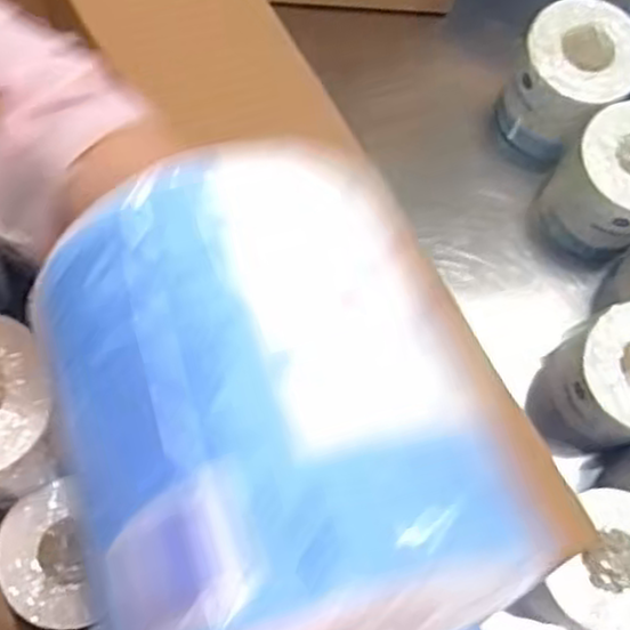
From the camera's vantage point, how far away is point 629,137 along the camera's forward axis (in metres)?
0.678

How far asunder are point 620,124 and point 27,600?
22.44 inches

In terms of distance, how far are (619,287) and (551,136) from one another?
0.498 ft

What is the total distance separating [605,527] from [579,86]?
35.6 centimetres

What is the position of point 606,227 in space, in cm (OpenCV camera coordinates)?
(24.2, -7.2, 69.8)

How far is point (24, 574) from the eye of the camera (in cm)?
54.3

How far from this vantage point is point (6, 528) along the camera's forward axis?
0.549 meters

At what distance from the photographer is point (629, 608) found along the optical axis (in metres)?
0.575

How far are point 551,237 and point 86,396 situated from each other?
0.666 meters

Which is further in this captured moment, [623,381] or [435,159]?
[435,159]

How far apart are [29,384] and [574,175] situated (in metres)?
0.477

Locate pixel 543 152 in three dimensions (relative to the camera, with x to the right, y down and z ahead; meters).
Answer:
(0.215, -0.153, 0.791)

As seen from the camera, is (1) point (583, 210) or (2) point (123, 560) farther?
(1) point (583, 210)

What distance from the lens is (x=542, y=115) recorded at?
74.9 centimetres

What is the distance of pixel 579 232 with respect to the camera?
0.723 metres

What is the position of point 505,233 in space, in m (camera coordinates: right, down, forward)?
(0.178, -0.076, 0.785)

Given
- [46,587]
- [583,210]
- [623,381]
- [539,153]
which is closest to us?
[46,587]

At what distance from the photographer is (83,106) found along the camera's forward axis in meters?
0.265

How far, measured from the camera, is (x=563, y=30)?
707 millimetres

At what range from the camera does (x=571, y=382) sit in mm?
651

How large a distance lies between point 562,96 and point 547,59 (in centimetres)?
3.3

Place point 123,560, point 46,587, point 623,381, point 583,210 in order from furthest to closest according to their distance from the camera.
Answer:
point 583,210 > point 623,381 > point 46,587 > point 123,560

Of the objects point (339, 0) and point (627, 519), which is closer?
point (627, 519)
